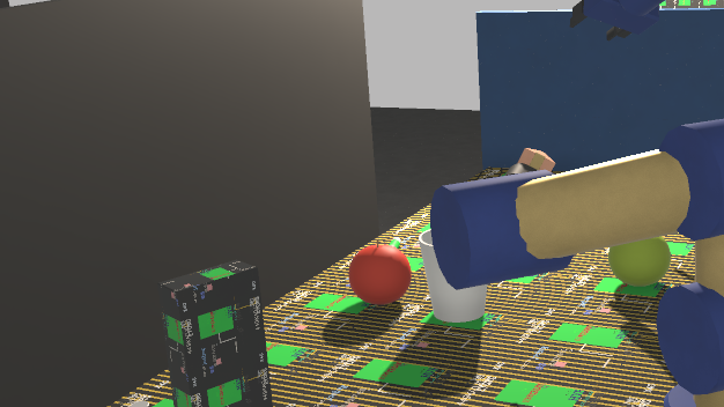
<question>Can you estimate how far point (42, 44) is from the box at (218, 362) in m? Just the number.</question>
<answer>0.58</answer>
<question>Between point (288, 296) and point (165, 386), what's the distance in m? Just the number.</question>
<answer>0.28</answer>
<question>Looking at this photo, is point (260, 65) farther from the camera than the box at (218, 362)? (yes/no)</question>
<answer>yes</answer>
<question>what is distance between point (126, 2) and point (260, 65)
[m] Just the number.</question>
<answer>0.33</answer>
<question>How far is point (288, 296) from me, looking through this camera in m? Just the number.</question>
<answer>1.43</answer>
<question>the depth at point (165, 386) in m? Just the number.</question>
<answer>1.18</answer>
